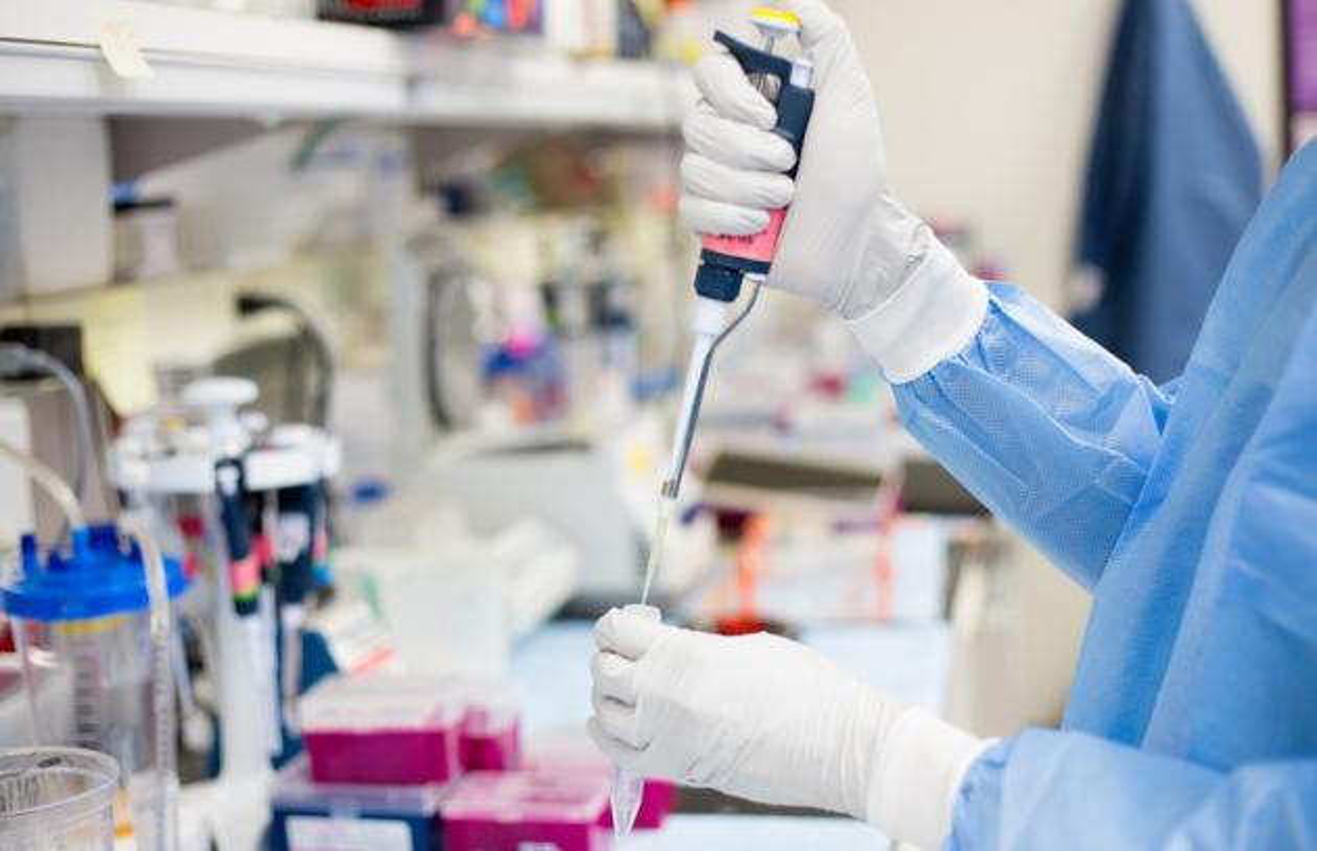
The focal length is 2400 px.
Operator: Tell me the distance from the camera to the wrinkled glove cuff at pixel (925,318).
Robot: 1168mm, roughly.
